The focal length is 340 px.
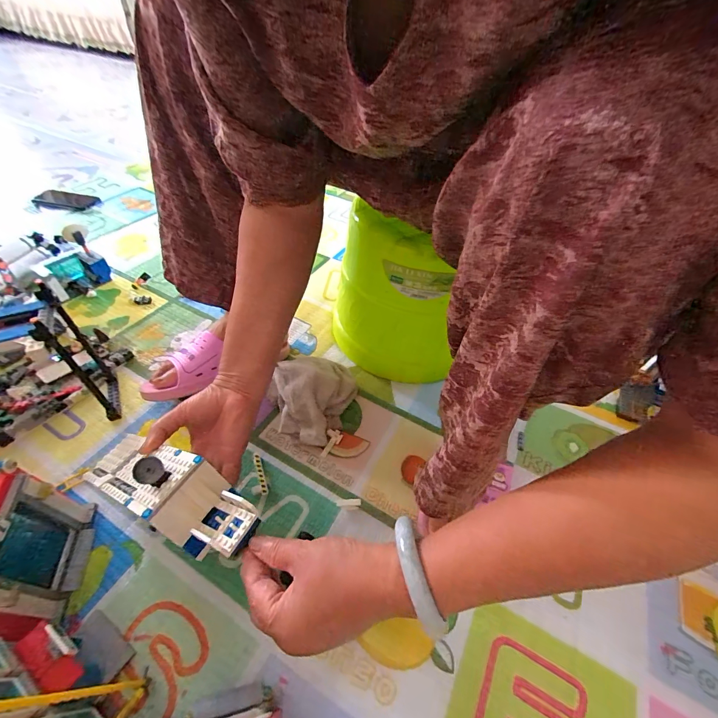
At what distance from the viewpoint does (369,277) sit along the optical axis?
1.739 feet

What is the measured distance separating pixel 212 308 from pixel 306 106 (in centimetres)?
52.0

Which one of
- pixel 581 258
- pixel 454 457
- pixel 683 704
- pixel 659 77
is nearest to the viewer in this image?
pixel 659 77

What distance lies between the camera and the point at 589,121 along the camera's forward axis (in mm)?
123

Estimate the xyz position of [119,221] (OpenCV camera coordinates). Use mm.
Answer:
(-646, -370, 916)

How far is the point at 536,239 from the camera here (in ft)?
0.51

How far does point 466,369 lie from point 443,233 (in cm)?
10.2

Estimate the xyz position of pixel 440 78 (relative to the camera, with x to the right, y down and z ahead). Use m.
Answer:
(0.038, -0.129, 0.157)

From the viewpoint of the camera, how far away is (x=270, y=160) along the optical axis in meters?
0.29

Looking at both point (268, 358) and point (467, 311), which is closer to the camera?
point (467, 311)

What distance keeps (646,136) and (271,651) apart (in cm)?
48.5

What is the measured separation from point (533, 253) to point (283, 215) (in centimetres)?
27.4

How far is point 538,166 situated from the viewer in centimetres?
14.1

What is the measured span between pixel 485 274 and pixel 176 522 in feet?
1.05

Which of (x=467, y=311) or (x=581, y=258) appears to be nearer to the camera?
(x=581, y=258)

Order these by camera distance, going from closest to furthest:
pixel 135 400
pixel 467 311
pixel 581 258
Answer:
1. pixel 581 258
2. pixel 467 311
3. pixel 135 400

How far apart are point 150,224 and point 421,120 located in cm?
96.8

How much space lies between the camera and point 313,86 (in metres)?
0.23

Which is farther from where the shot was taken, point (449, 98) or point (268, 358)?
point (268, 358)

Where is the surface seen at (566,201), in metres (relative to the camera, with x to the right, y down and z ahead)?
(0.084, -0.064, 0.137)

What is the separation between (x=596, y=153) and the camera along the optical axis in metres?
0.12

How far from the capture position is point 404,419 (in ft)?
1.83

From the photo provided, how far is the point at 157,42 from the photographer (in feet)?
1.15
